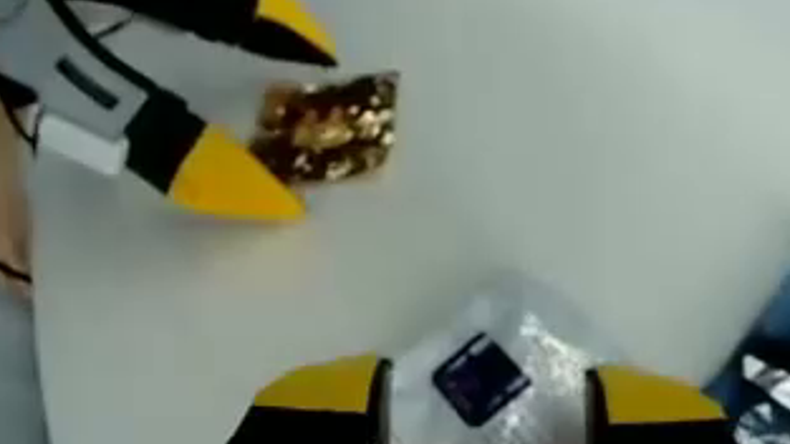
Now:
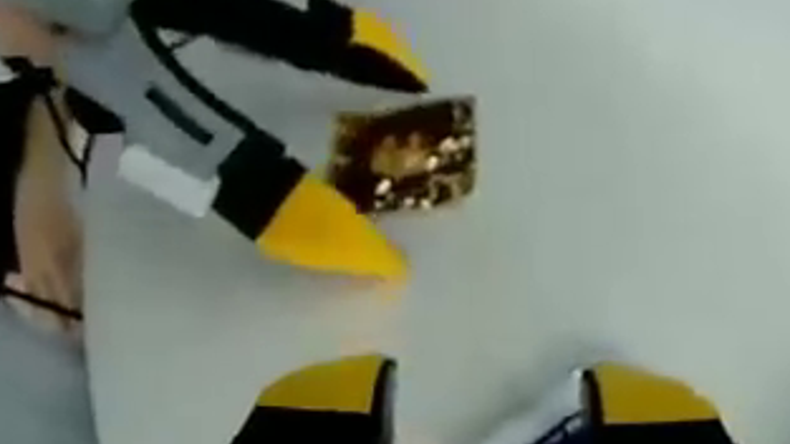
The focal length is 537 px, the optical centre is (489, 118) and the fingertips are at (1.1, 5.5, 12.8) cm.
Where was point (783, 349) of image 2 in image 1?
[693, 278]
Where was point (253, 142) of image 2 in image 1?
[156, 101]
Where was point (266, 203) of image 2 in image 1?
[172, 158]
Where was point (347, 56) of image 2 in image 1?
[255, 28]
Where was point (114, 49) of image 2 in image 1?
[20, 23]
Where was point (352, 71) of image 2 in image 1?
[260, 43]
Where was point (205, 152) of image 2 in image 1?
[112, 115]
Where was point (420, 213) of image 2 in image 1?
[339, 179]
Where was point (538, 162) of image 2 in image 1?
[458, 121]
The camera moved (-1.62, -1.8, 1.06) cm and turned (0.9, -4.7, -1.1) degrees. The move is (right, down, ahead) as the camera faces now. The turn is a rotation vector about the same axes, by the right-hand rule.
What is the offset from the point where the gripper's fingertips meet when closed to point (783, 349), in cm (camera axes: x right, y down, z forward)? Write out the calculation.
Same point in image 1: (693, 278)
Lens distortion: too large to triangulate
Estimated depth: about 13.8 cm
Right of the camera: about 9.2 cm
Down from the camera: about 7.2 cm
Offset = (right, down, depth) - fingertips = (9.2, 7.2, 13.8) - (1.1, 5.5, 12.8) = (8.1, 1.7, 1.0) cm
Between the fingers? no
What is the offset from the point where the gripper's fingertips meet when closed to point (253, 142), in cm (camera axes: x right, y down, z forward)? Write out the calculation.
Same point in image 1: (156, 101)
Lens distortion: too large to triangulate
Estimated depth: about 15.6 cm
Right of the camera: about -7.4 cm
Down from the camera: about 0.7 cm
Offset = (right, down, depth) - fingertips = (-7.4, 0.7, 15.6) - (1.1, 5.5, 12.8) = (-8.5, -4.8, 2.8) cm
Between the fingers? no
